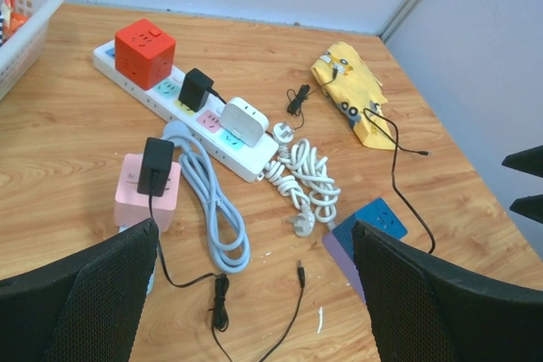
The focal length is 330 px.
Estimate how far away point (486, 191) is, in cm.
70.9
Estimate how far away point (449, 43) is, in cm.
79.8
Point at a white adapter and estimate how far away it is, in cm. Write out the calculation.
Position in the image: (242, 120)
Edges: (224, 106), (263, 135)
Size in pixels = √((263 − 224)² + (135 − 106)²) = 49 px
True size ≈ 6.6 cm
Depth = focal length × true size ÷ size in pixels = 330 × 6.6 ÷ 49 = 44.4 cm
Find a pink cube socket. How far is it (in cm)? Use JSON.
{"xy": [131, 201], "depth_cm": 31.7}
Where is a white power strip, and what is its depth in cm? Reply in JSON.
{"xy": [244, 158], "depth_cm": 46.7}
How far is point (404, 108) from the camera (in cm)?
76.0
